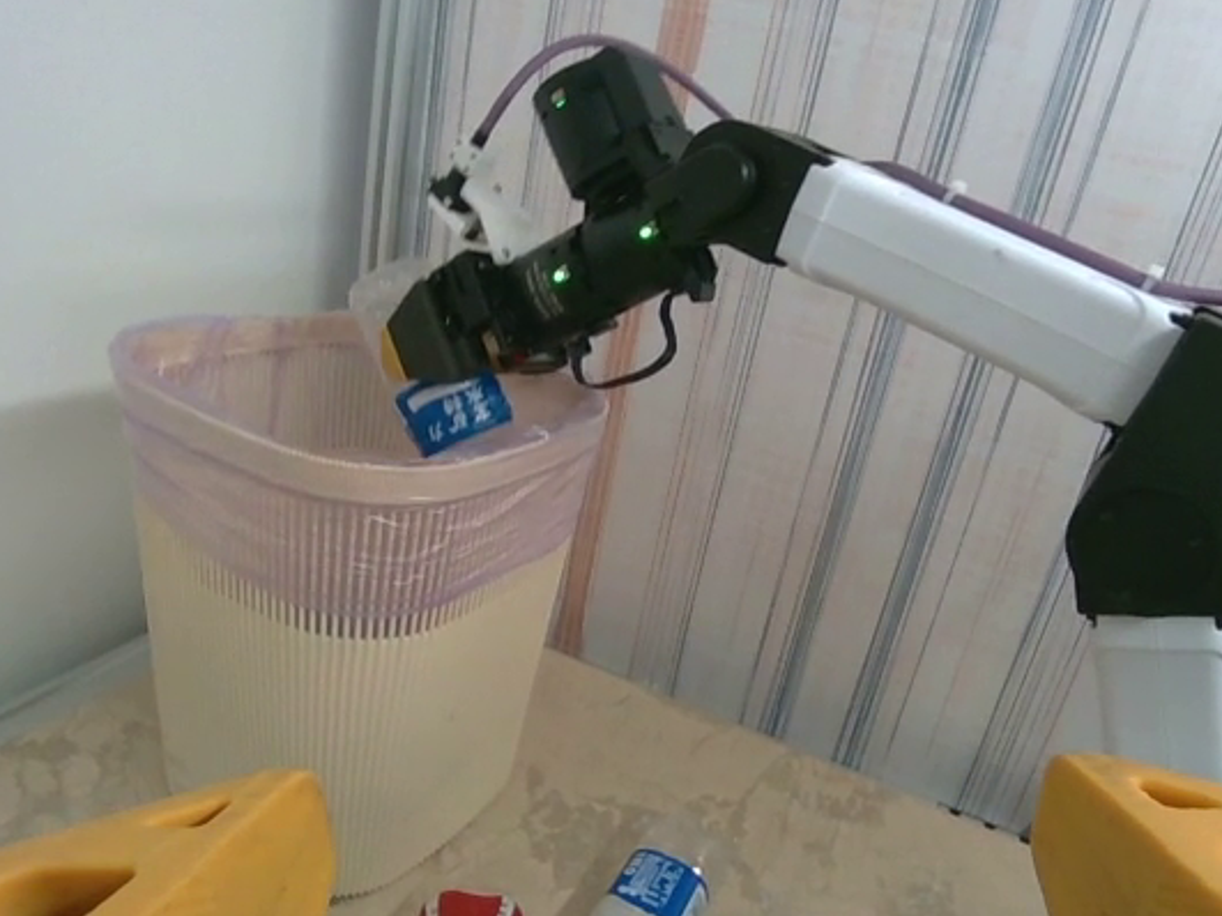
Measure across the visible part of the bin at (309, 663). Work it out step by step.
Real size: about 25.1 cm
Edges: (138, 547), (540, 656)
Size in pixels = sqrt((540 - 138)^2 + (656 - 547)^2) = 417 px
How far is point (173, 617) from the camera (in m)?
0.512
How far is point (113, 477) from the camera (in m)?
0.741
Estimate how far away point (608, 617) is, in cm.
89.7
